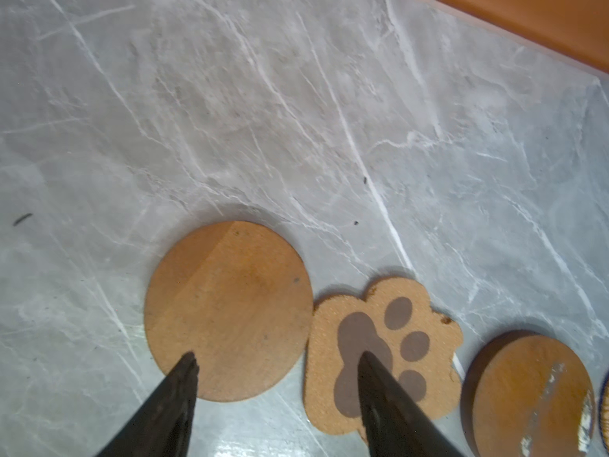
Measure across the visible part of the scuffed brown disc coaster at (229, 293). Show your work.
True span ≈ 10.8 cm
Edges: (161, 261), (298, 357)
Span in pixels = √((298 - 161)² + (357 - 261)²) = 167 px
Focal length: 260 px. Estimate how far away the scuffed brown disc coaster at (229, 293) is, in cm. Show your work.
Distance from the camera = focal length · true span / span in pixels = 260 · 10.8 / 167 = 16.8 cm
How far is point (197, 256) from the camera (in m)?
0.171
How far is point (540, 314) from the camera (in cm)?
21.8
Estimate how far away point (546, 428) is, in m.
0.201
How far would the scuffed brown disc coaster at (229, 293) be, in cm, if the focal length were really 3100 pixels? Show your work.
Distance from the camera = focal length · true span / span in pixels = 3100 · 10.8 / 167 = 200.5 cm
